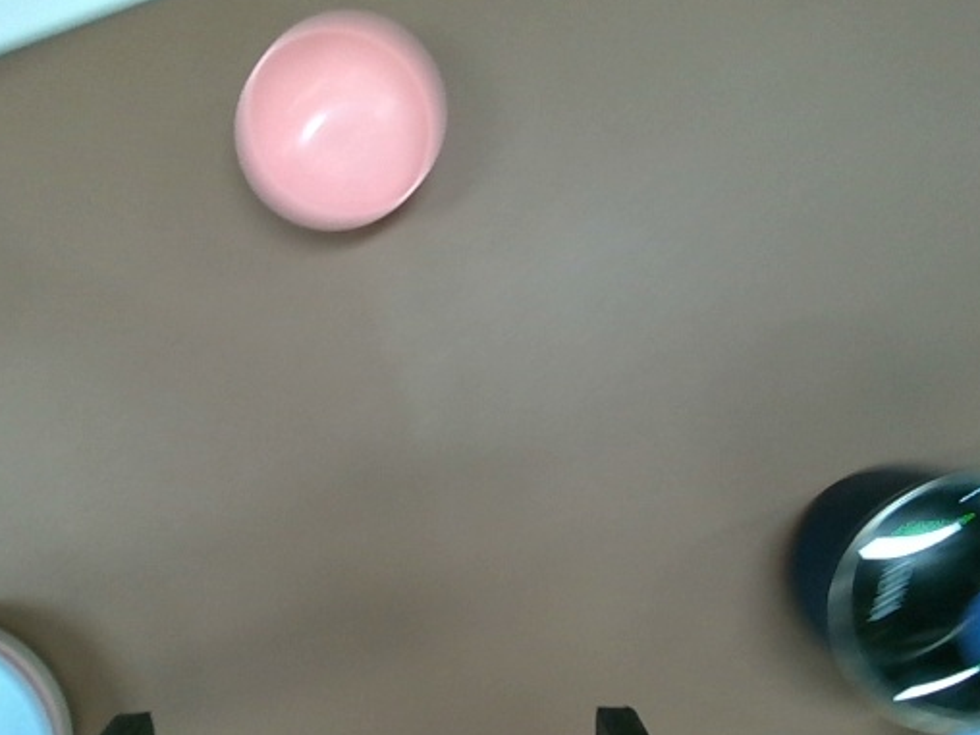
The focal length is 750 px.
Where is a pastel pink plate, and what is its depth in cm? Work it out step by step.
Position in the image: (338, 122)
Edges: (262, 199), (418, 43)
Size in pixels = sqrt((418 - 262)^2 + (199 - 43)^2) = 221 px
Actual size ≈ 15.8 cm
Depth = focal length * actual size / size in pixels = 750 * 15.8 / 221 = 53.6 cm
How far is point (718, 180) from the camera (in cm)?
54.6
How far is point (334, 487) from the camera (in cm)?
58.2
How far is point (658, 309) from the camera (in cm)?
55.7
